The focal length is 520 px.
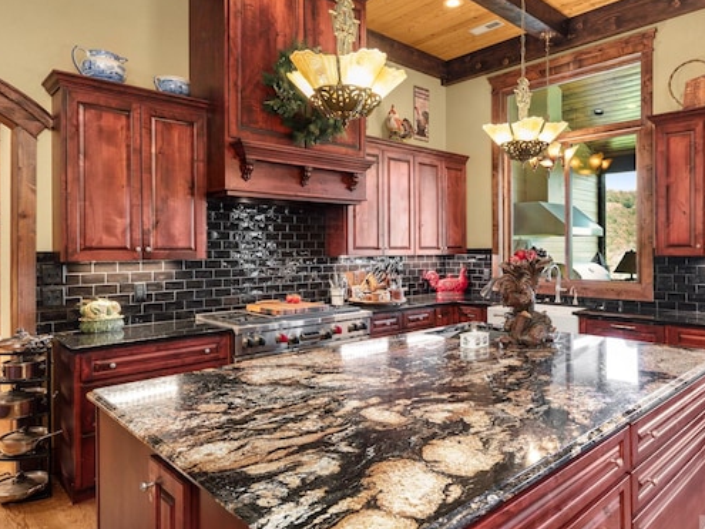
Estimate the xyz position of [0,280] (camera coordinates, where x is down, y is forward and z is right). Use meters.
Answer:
(0.14, 5.15, -3.29)

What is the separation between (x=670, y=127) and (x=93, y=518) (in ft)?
15.4

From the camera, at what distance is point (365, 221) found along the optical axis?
4.88 metres

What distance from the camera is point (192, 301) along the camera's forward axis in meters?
4.07

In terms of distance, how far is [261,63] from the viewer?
3791 mm

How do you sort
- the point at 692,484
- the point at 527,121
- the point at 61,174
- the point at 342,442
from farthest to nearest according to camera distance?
1. the point at 61,174
2. the point at 527,121
3. the point at 692,484
4. the point at 342,442

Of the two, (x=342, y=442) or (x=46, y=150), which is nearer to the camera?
(x=342, y=442)

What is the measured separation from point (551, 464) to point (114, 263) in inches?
130

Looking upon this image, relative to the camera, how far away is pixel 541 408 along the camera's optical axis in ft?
5.12

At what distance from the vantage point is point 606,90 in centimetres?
483

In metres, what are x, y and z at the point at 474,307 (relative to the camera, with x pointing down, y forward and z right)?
(0.42, 5.09, 1.22)

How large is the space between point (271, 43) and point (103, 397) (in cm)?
291

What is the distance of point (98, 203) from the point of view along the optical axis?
11.2 ft

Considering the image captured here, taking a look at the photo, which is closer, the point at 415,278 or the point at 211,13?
the point at 211,13

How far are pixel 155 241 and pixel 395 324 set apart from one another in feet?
6.87

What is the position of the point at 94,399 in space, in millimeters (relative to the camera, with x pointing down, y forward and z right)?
(449, 1803, -851)

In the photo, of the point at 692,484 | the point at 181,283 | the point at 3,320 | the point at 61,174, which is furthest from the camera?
the point at 3,320

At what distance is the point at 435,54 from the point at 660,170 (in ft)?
9.32

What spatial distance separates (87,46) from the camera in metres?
3.66

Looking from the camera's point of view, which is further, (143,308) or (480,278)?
(480,278)

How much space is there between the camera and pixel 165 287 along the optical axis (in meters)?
3.93

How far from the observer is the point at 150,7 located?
3.89 meters

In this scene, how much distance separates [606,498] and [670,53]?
4151 mm
